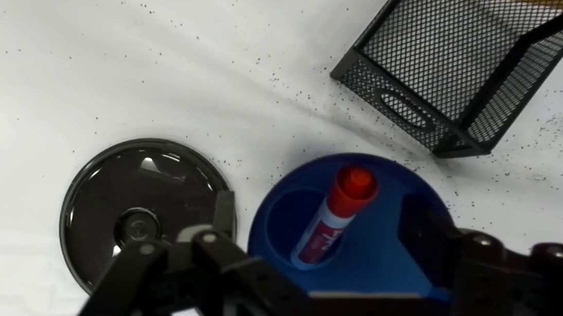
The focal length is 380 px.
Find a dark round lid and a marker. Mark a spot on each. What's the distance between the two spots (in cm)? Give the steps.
Dark round lid: at (142, 191), depth ≈ 25.9 cm
Marker: at (355, 189), depth ≈ 15.2 cm
Difference across the image ≈ 11.7 cm
Depth difference = 25.9 − 15.2 = 10.7 cm
Total distance = √(difference across the image² + depth difference²) = √(11.7² + 10.7²) = 15.9 cm
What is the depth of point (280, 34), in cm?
26.8
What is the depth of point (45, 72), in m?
0.266
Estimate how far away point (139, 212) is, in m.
0.257
